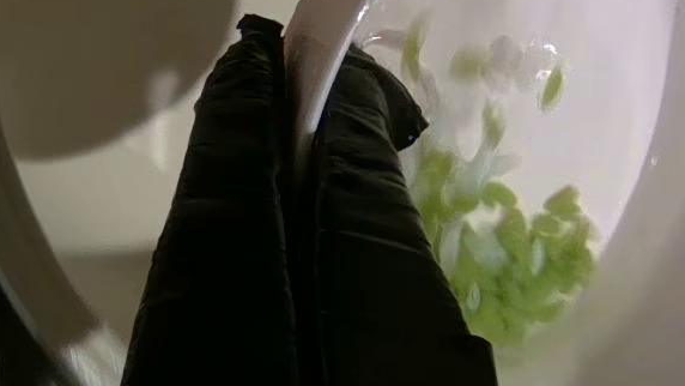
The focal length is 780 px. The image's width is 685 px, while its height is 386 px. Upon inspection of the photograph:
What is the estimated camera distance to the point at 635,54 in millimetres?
175

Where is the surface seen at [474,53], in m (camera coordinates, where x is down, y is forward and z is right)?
(-0.029, 0.163, 0.026)

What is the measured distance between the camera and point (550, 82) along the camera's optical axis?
172 millimetres

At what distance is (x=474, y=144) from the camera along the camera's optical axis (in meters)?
0.173

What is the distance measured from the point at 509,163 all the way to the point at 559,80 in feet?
0.067

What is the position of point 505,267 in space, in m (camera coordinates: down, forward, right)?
(0.016, 0.183, 0.035)

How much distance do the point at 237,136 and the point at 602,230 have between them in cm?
11.3

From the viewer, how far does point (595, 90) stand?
0.176 meters

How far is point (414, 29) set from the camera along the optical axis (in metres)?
0.156

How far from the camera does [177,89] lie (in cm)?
28.9

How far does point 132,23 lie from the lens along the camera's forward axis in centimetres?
27.5

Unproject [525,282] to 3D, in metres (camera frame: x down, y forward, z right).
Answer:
(0.019, 0.185, 0.039)

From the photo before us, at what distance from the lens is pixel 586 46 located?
0.561 feet

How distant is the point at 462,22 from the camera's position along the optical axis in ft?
0.523
